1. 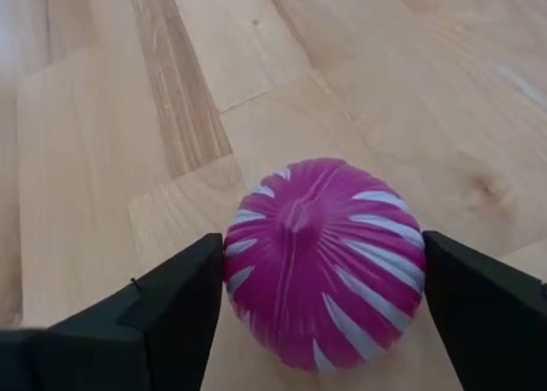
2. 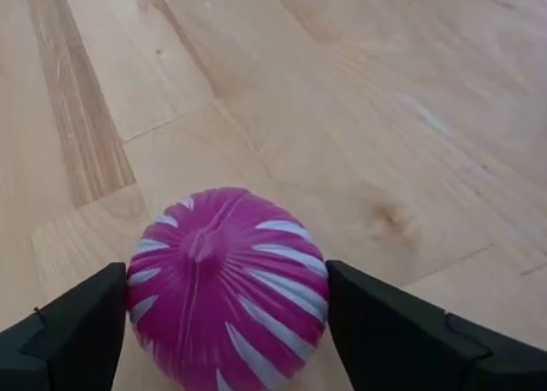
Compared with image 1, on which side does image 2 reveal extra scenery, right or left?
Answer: right
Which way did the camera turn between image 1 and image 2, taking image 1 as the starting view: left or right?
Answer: right
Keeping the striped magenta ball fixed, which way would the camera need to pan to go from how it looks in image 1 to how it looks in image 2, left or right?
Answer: right
